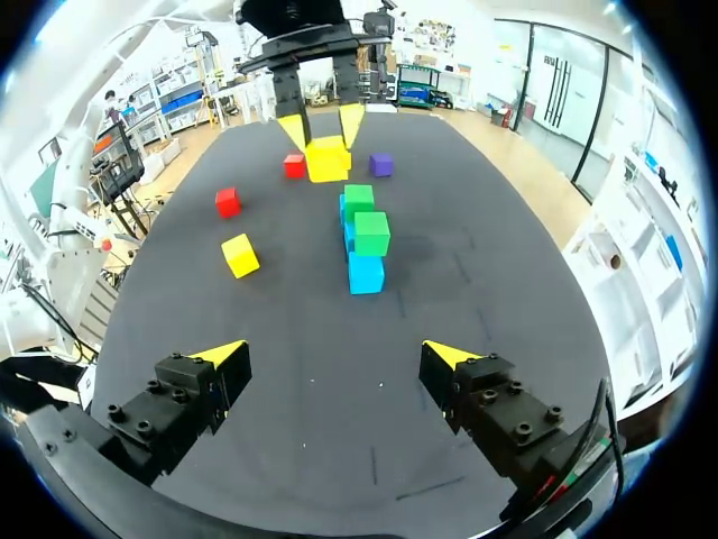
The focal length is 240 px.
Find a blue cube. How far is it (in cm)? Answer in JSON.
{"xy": [365, 268], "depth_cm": 21.3}
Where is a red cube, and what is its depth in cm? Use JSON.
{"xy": [228, 202], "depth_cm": 29.6}
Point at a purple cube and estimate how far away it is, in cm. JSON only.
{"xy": [379, 162], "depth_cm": 34.3}
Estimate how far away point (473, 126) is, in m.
2.71
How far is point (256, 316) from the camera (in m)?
0.22
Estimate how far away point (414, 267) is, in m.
0.25
